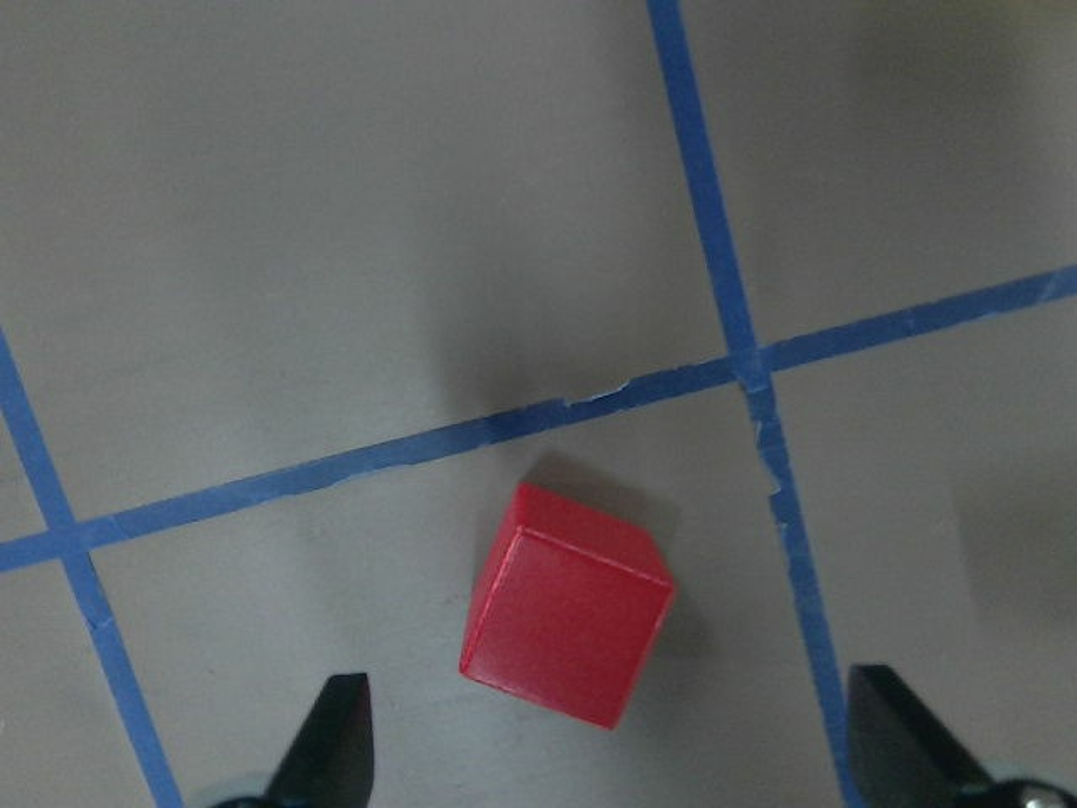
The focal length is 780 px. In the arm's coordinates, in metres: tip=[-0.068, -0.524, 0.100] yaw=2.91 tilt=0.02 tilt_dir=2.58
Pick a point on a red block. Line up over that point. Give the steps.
Red block: pixel (564, 608)
Going straight down, the gripper lands at: (585, 589)
Offset right in the image: about -0.006 m
Offset up in the image: about -0.005 m
Image right, in the arm's axes = (cos(yaw), sin(yaw)) = (cos(2.91), sin(2.91)) = (-0.973, 0.230)
Image up, in the arm's axes = (-sin(yaw), cos(yaw)) = (-0.230, -0.973)
Move = offset right * image right + offset up * image up = -0.006 * (-0.973, 0.230) + (-0.005) * (-0.230, -0.973) = (0.007, 0.003) m
New position = tip + move = (-0.068, -0.524) + (0.007, 0.003) = (-0.061, -0.521) m
Distance to move = sqrt(0.007^2 + 0.003^2) = 0.008 m
Lined up before the move (within 0.02 m)? 0.008 < 0.02, so yes
